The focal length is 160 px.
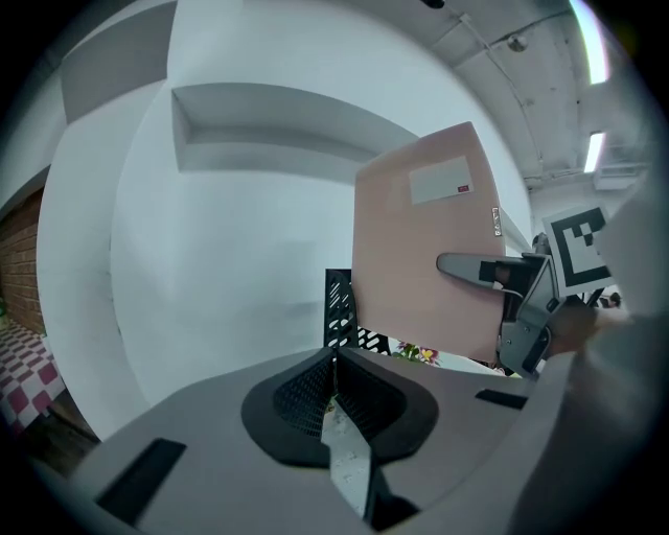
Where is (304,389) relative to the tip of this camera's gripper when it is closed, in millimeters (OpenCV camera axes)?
(-23, 11, -38)

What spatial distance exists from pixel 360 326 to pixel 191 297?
1.346 feet

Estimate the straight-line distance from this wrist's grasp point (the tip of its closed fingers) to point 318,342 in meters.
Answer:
0.39

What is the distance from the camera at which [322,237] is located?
1.454 ft

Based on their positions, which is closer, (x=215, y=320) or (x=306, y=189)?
(x=215, y=320)

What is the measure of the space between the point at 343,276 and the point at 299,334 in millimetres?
252

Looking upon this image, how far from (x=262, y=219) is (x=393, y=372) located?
16.45 inches

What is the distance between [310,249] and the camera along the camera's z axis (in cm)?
43.3

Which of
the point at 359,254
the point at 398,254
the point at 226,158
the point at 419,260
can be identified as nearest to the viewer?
the point at 419,260

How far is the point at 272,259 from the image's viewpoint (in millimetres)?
395

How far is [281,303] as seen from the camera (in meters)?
0.41

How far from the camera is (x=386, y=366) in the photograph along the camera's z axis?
0.252 ft

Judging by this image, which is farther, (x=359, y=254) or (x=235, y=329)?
(x=235, y=329)

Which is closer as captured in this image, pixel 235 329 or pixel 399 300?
pixel 399 300

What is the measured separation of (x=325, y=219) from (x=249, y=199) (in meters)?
0.22

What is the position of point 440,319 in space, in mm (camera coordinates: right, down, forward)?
(129, 61, 165)

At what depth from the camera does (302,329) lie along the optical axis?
0.43 meters

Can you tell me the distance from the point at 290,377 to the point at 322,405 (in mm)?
46

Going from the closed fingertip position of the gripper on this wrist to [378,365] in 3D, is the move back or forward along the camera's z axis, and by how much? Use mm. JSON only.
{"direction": "back", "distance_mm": 32}

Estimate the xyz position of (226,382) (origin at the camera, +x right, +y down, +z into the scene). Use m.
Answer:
(-0.050, 0.053, 0.055)

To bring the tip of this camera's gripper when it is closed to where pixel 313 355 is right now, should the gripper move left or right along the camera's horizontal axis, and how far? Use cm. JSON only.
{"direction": "left", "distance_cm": 2.1}

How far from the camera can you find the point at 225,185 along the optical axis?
1.096 feet

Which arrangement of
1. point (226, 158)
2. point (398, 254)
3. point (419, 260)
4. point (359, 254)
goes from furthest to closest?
1. point (226, 158)
2. point (359, 254)
3. point (398, 254)
4. point (419, 260)

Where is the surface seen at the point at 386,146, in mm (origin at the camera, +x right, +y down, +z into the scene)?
(178, -417, 443)

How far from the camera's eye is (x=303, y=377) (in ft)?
0.23

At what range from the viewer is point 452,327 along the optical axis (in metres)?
0.15

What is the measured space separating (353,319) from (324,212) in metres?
0.31
